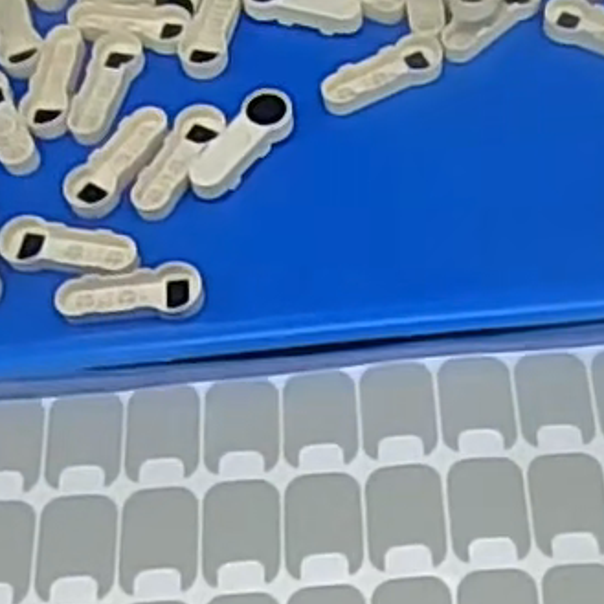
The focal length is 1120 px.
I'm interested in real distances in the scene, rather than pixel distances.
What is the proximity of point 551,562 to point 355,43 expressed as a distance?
0.222m

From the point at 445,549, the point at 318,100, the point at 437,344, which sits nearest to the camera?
the point at 445,549

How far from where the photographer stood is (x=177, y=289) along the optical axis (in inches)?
16.11

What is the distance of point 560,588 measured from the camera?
13.43 inches

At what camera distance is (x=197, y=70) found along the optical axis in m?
0.454

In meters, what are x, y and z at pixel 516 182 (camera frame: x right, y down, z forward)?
(0.084, -0.047, 0.433)

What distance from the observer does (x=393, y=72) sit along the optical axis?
0.443 metres

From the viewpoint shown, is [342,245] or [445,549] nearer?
[445,549]

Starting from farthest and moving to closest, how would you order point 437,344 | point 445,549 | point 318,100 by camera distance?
point 318,100 > point 437,344 > point 445,549

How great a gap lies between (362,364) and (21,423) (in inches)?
4.59

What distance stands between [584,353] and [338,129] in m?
0.132

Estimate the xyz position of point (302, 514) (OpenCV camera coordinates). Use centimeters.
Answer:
(0.0, 6.8, 36.2)

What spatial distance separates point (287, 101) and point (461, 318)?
108 millimetres

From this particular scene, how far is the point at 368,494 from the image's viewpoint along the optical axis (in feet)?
1.189

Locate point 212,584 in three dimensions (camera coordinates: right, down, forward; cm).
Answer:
(-2.8, 8.8, 35.5)

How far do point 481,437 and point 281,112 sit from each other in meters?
0.150

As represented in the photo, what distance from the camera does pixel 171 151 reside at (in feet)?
1.424

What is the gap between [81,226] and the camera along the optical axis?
42.1 cm

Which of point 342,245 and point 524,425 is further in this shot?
point 342,245

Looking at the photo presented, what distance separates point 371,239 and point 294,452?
9.4 centimetres

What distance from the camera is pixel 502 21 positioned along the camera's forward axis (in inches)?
17.59

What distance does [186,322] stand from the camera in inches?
15.89

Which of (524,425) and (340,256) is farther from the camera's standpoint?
(340,256)
